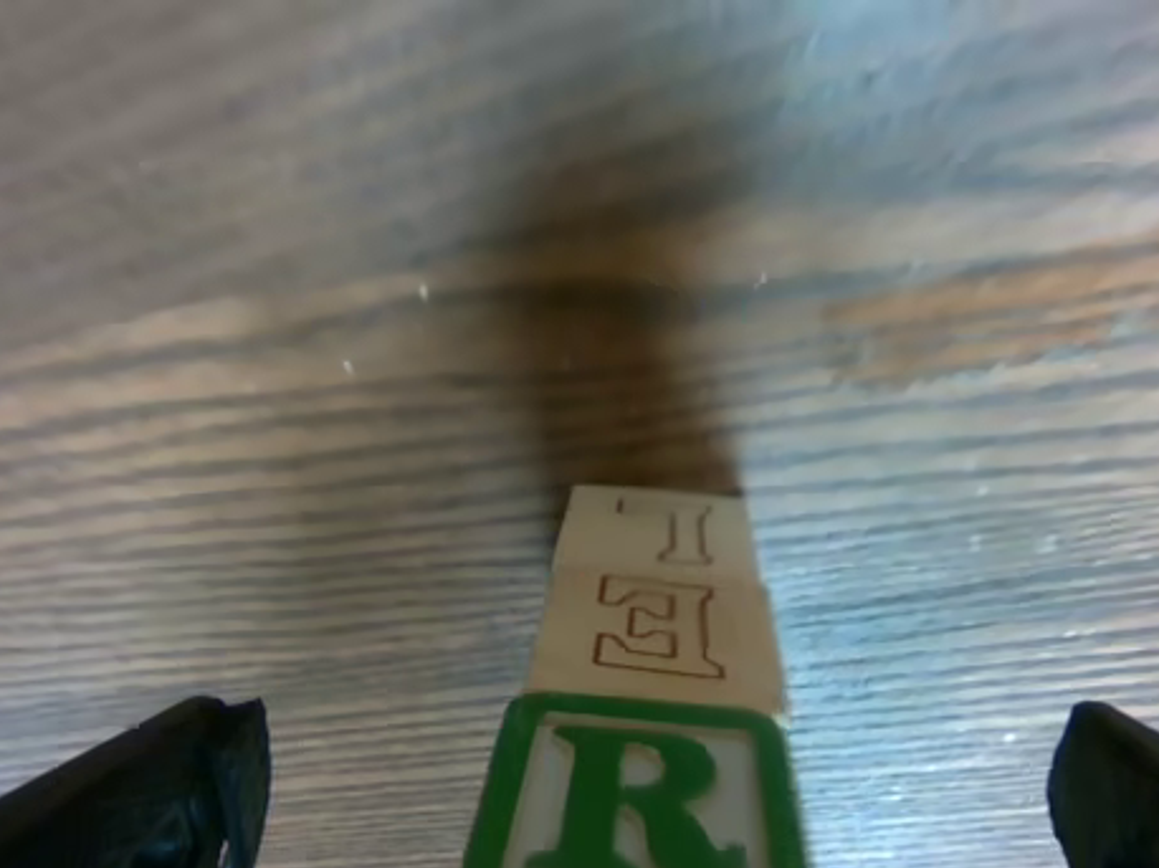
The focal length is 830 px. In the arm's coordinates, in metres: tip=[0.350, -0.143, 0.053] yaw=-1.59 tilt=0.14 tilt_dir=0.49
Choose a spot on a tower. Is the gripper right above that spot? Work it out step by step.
Tower: at (638, 737)
Spot straight below the gripper: (644, 538)
Offset right in the picture ≈ 0.003 m
Offset up in the picture ≈ 0.009 m (measured parallel to the ground, though from here the point appears below the landing spot)
Picture right, in the arm's axes = (cos(yaw), sin(yaw)) = (cos(-1.59), sin(-1.59)) = (-0.019, -1.000)
Picture up, in the arm's axes = (-sin(yaw), cos(yaw)) = (1.000, -0.019)
Move = offset right × picture right + offset up × picture up = 0.003 × (-0.019, -1.000) + 0.009 × (1.000, -0.019) = (0.009, -0.003) m
Goal = tip + move = (0.350, -0.143) + (0.009, -0.003) = (0.359, -0.146) m
Length of the move = √(0.009² + (-0.003)²) = 0.009 m
Lined up (within 0.02 m)? 0.009 < 0.02, so yes
